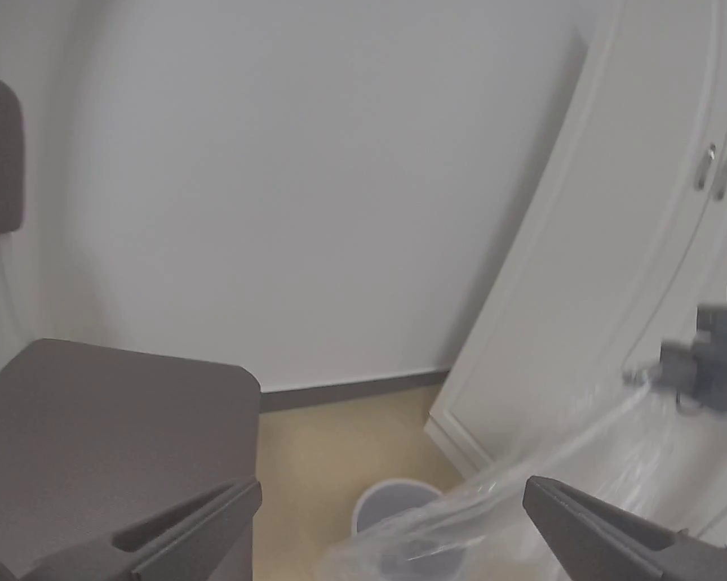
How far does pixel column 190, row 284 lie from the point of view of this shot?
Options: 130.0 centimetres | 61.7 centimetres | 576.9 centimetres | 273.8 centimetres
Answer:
61.7 centimetres
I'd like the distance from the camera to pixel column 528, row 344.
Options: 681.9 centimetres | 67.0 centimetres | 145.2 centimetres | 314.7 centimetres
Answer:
67.0 centimetres
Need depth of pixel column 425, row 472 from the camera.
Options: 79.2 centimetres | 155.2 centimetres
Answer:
79.2 centimetres
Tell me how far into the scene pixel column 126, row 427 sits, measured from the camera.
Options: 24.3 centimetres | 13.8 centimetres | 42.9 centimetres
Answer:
24.3 centimetres
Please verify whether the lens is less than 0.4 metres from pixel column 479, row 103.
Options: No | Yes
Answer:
No
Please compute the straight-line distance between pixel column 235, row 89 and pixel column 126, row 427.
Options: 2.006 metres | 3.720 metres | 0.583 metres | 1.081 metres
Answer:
0.583 metres
